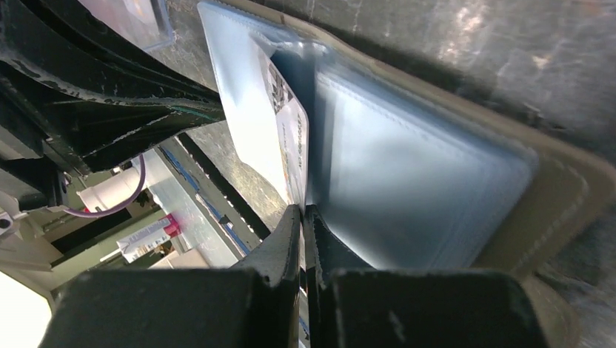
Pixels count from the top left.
From the viewpoint of this photo, the surface at (69, 114) is 13 cm away.
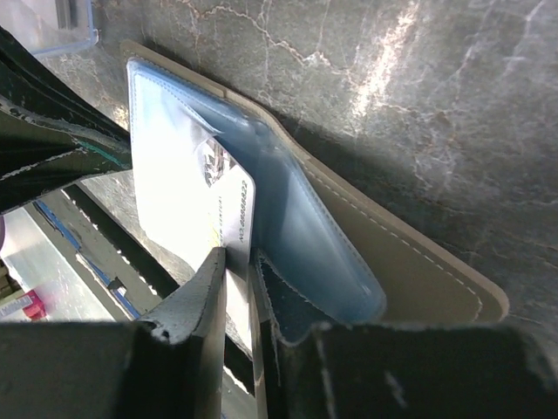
From the viewpoint of this photo, the surface at (501, 224) is 9 cm away.
